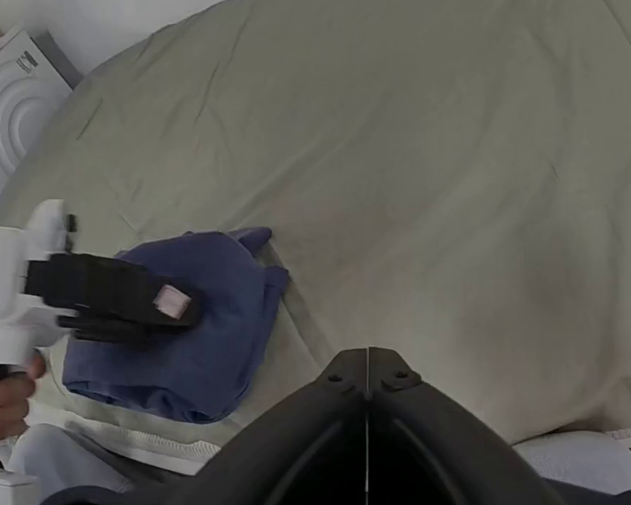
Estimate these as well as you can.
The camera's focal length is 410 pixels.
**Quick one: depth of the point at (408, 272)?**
12.2 inches

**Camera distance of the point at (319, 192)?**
15.7 inches

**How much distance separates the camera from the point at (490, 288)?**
10.7 inches

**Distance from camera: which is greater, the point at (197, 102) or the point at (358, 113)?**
the point at (197, 102)

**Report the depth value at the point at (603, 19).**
13.3 inches

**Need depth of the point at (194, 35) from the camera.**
36.2 inches

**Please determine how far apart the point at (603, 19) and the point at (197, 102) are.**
24.1 inches

